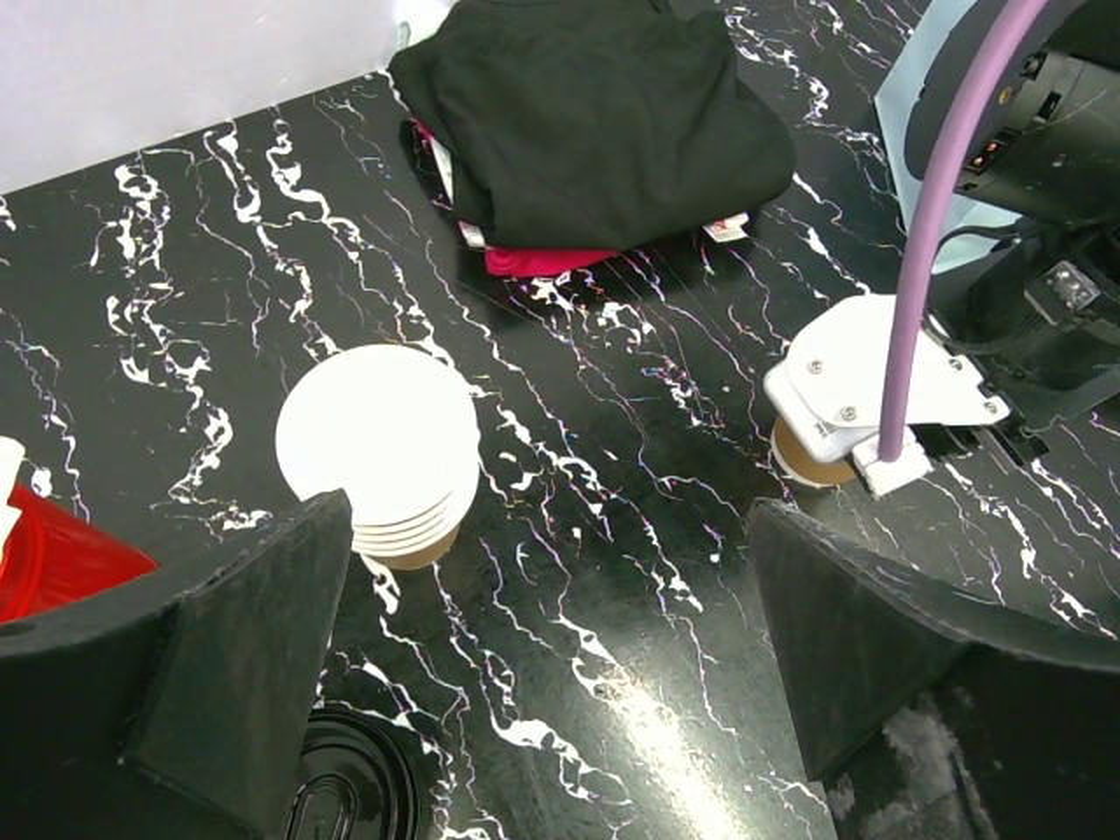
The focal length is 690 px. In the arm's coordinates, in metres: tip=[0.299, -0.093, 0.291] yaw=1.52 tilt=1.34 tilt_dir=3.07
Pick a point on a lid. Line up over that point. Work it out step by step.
Lid: at (359, 791)
Spot straight below the gripper: (516, 678)
Error right in the image ~ -0.070 m
Error up in the image ~ -0.059 m
Image right, in the arm's axes = (cos(yaw), sin(yaw)) = (cos(1.52), sin(1.52)) = (0.051, 0.999)
Image up, in the arm's axes = (-sin(yaw), cos(yaw)) = (-0.999, 0.051)
Move = error right * image right + error up * image up = -0.070 * (0.051, 0.999) + (-0.059) * (-0.999, 0.051) = (0.055, -0.073) m
Goal = tip + move = (0.299, -0.093) + (0.055, -0.073) = (0.354, -0.166) m
Length of the move = sqrt(0.055**2 + (-0.073)**2) = 0.091 m
Lined up before moving (within 0.02 m)? 0.091 >= 0.02, so no
